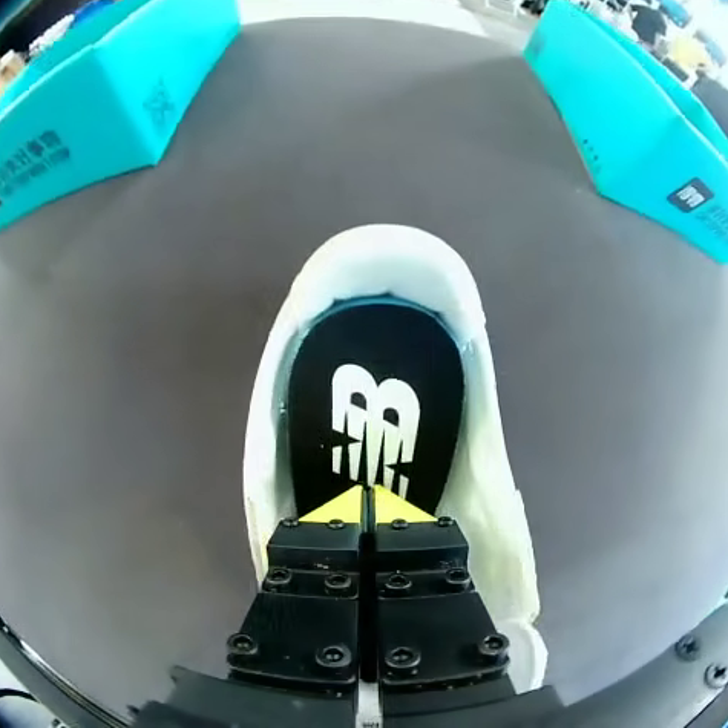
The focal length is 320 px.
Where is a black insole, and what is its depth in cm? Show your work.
Pixel: (376, 374)
Edge pixels: (287, 405), (462, 405)
Size in pixels = 462 - 287 = 175 px
True size ≈ 5.5 cm
Depth = focal length · true size / size in pixels = 320 · 5.5 / 175 = 10.1 cm
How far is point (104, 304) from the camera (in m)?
0.175
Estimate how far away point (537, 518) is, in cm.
18.5
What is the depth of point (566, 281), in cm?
20.9
